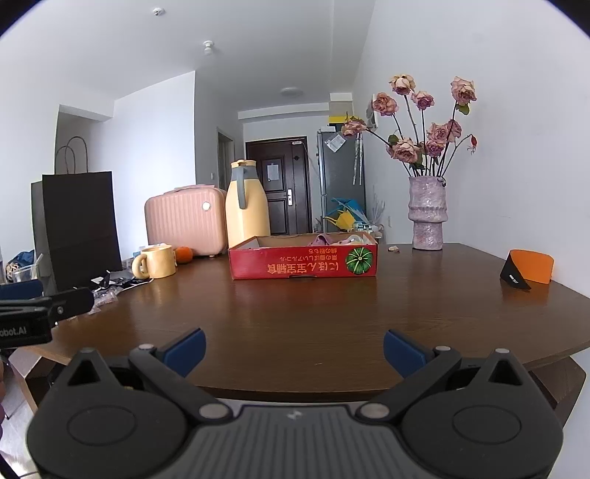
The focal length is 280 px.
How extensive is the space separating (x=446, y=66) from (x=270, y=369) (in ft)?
4.013

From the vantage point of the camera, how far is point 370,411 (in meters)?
0.060

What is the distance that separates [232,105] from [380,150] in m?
3.090

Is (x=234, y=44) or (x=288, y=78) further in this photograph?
(x=288, y=78)

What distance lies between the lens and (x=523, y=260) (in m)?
0.449

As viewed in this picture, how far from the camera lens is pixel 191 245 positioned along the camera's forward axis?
2.958ft

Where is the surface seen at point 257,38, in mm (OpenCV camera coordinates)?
(-391, -2347, 2095)

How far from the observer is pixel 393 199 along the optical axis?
2004mm

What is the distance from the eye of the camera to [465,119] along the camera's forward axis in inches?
30.06

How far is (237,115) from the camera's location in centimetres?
447.8

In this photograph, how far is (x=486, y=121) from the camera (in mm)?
627

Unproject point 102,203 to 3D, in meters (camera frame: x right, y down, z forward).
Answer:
(-0.564, -0.179, 0.643)

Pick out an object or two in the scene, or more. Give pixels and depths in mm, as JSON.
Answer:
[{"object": "shallow red cardboard box", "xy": [305, 260], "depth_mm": 585}]

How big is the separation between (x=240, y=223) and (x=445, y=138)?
0.675m

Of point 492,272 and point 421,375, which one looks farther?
point 492,272

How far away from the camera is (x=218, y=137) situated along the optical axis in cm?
360.1

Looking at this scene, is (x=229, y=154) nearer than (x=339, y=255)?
No

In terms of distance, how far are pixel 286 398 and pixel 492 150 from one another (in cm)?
88.5
